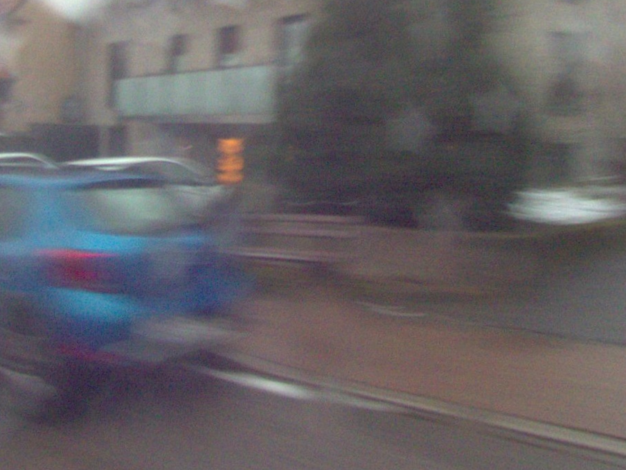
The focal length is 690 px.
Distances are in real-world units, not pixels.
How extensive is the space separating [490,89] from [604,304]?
235 cm

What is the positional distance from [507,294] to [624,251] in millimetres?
2094

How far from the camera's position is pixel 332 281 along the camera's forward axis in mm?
7882

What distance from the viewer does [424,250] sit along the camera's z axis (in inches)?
319

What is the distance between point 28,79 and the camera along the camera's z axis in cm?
2039

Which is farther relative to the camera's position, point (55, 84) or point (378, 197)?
point (55, 84)

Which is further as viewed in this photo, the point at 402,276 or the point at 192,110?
the point at 192,110

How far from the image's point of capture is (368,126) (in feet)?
27.2

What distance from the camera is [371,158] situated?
9.34m

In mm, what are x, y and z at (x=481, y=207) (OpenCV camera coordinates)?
(1764, -300, 7719)

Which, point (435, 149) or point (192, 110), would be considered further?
point (192, 110)

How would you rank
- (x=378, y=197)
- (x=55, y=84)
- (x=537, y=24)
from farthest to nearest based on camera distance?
(x=55, y=84), (x=378, y=197), (x=537, y=24)

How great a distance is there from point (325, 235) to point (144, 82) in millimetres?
10823

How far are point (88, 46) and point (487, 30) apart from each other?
17125mm

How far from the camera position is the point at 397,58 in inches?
310

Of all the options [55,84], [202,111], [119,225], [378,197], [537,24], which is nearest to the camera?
[119,225]

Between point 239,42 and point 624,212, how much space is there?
11.0m

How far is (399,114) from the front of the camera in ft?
25.5

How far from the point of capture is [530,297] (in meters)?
7.55

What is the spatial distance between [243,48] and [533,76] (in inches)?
442

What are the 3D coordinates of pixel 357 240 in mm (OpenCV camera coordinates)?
(491, 49, 8072)

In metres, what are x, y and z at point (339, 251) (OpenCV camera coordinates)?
(0.31, 0.20, 8.77)

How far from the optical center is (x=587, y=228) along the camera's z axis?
8.47 m
